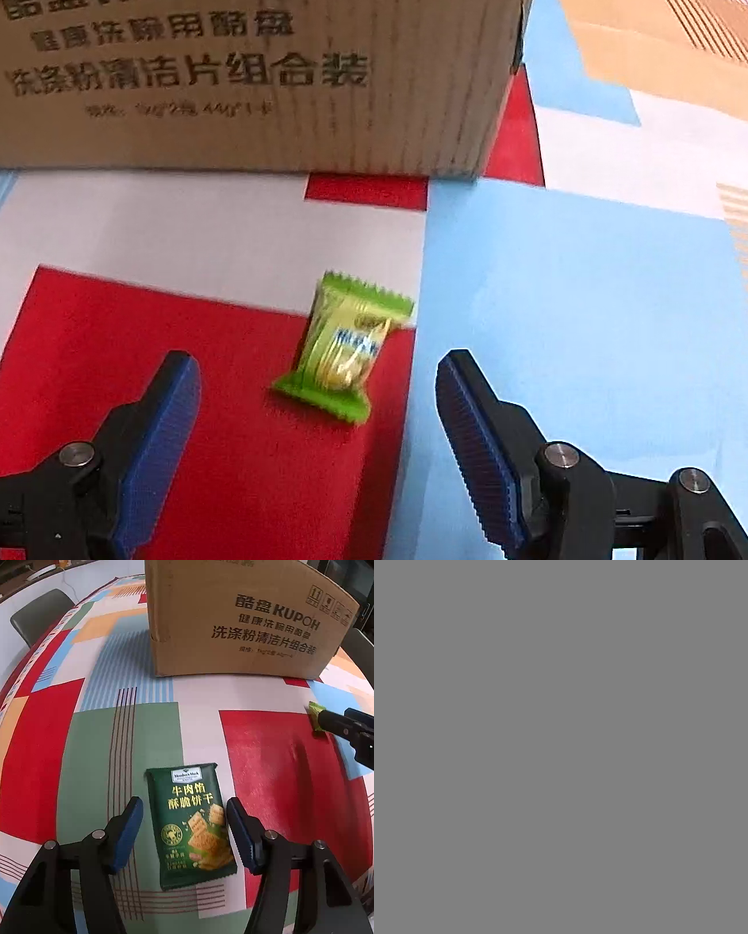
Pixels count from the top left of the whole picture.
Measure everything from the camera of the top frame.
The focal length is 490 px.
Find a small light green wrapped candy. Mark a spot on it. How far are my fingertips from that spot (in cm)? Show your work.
Where the fingertips would meet: at (321, 361), depth: about 12.9 cm
Small light green wrapped candy: at (344, 348), depth: about 14.2 cm
Ahead = object depth - fingertip depth = 14.2 - 12.9 = 1.3 cm
Right of the fingertips: about 0.7 cm
Down from the fingertips: about -0.1 cm
Distance = sqrt(ahead^2 + right^2 + down^2) = sqrt(1.3^2 + 0.7^2 + (-0.1)^2) = 1.5 cm
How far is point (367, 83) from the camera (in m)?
0.146
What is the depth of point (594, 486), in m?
0.065
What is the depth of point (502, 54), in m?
0.130
